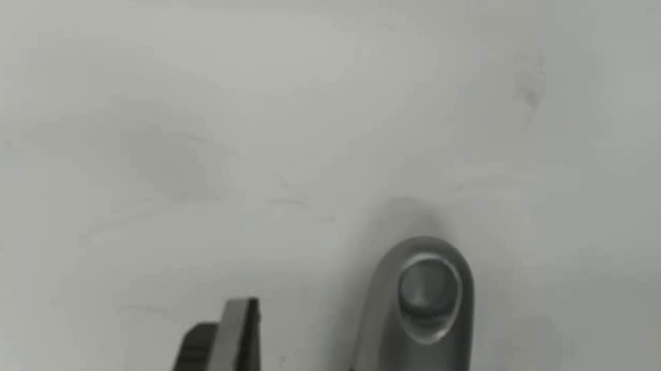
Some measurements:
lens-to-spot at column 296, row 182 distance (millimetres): 185
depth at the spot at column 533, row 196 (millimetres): 192
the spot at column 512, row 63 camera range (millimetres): 186
